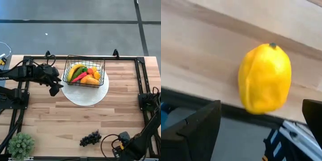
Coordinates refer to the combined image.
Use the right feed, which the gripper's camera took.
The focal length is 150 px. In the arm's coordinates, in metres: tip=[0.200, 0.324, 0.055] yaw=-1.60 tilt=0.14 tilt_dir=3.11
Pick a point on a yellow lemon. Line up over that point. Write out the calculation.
Yellow lemon: pixel (264, 78)
Going straight down, the gripper lands at: (261, 97)
Error right in the image ≈ 0.002 m
Error up in the image ≈ 0.017 m
Image right, in the arm's axes = (cos(yaw), sin(yaw)) = (cos(-1.60), sin(-1.60)) = (-0.029, -1.000)
Image up, in the arm's axes = (-sin(yaw), cos(yaw)) = (1.000, -0.029)
Move = error right × image right + error up × image up = 0.002 × (-0.029, -1.000) + 0.017 × (1.000, -0.029) = (0.017, -0.002) m
Target = tip + move = (0.200, 0.324) + (0.017, -0.002) = (0.217, 0.322) m
Distance to move = √(0.017² + (-0.002)²) = 0.017 m
Lined up to begin with (within 0.02 m)? 0.017 < 0.02, so yes
